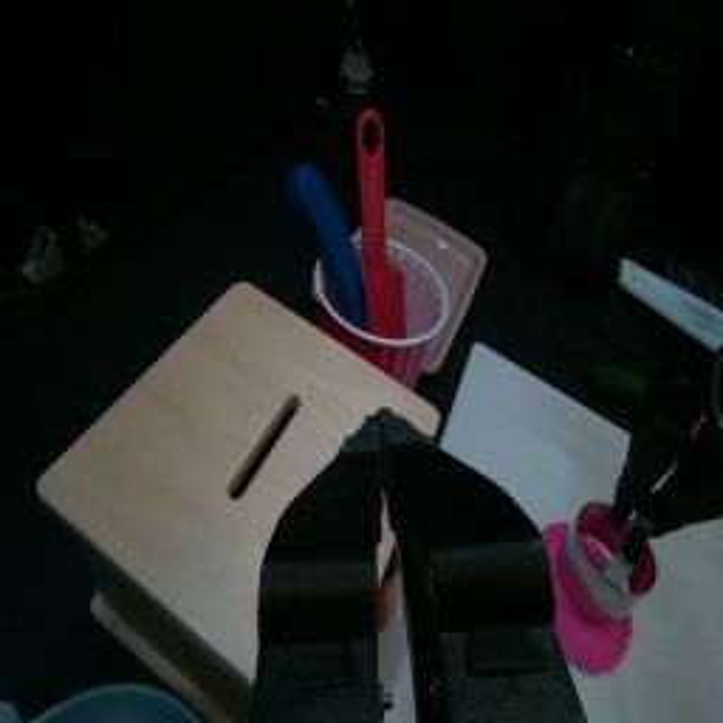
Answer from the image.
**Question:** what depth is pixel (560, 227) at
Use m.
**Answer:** From the viewpoint of this photo, pixel (560, 227) is 0.577 m away.

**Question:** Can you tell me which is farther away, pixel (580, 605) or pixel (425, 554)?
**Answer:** Depth comparison of pixel (580, 605) and pixel (425, 554): the farther is pixel (580, 605).

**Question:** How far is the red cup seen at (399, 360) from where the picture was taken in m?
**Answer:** The z-distance from the camera to the red cup seen at (399, 360) is 0.298 m.

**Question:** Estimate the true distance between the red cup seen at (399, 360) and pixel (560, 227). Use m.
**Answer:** The Euclidean distance from the red cup seen at (399, 360) to pixel (560, 227) measures 0.389 m.

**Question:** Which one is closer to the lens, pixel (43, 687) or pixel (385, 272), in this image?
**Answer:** Comparing pixel (43, 687) and pixel (385, 272), the smaller distance from the camera belongs to pixel (43, 687).

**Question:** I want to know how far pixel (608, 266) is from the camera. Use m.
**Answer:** The depth of pixel (608, 266) is 0.578 m.

